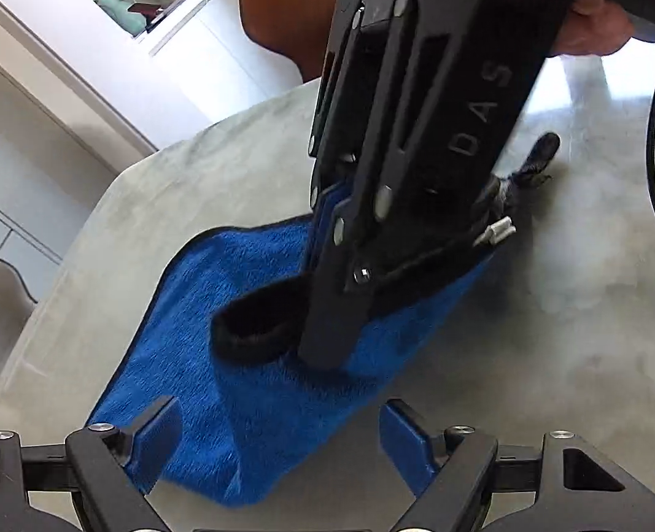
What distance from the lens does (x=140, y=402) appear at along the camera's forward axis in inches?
10.53

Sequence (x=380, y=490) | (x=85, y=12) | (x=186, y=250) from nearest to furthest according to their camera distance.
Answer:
(x=380, y=490), (x=186, y=250), (x=85, y=12)

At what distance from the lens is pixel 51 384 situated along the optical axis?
39.6cm

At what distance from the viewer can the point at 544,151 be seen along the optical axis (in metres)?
0.216

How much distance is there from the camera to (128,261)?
0.451 meters

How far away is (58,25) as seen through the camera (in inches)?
41.30

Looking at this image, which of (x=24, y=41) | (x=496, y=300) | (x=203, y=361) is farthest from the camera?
(x=24, y=41)

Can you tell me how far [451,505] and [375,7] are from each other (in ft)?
0.379

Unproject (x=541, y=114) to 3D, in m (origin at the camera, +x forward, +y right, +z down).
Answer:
(0.247, 0.131, -0.093)

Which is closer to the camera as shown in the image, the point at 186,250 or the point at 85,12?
the point at 186,250

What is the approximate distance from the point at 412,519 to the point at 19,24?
4.726 ft

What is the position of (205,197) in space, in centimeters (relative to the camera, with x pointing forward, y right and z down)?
(43.1, -11.7, -6.7)

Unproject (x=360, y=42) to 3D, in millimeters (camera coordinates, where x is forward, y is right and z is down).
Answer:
(121, 11, -64)

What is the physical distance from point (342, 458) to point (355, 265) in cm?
11.6

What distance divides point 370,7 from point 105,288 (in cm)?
42.5

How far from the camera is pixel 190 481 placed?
20.6 cm

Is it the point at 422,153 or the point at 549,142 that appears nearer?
the point at 422,153

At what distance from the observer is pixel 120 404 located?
27.7 cm

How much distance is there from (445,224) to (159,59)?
174.2 centimetres

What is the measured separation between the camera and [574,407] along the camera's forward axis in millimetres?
148

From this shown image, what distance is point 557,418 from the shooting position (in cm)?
14.9

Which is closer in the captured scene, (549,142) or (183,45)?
(549,142)

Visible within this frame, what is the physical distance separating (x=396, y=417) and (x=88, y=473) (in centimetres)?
7.8
